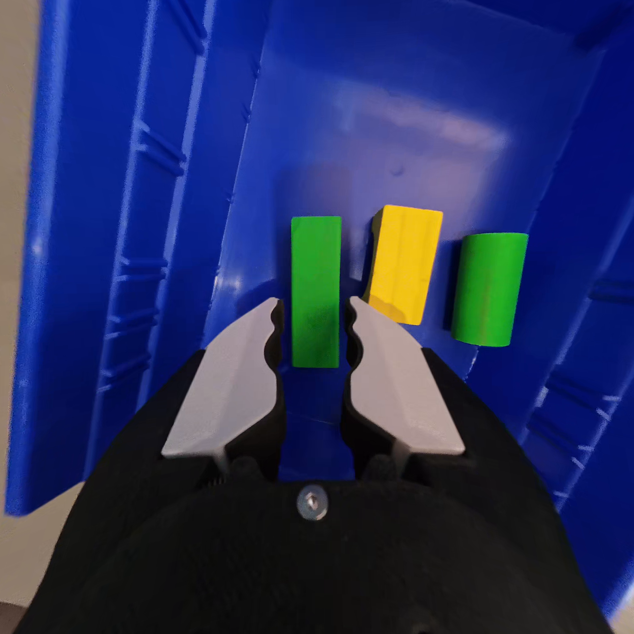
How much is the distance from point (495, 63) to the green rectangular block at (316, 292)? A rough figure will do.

16 centimetres.

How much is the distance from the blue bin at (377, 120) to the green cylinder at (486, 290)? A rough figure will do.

12 centimetres.

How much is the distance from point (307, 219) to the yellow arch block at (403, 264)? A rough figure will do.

6 centimetres.

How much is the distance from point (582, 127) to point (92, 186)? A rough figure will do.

24 centimetres.

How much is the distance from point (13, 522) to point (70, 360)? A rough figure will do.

25 centimetres.

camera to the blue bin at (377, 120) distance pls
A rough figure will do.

16 centimetres.

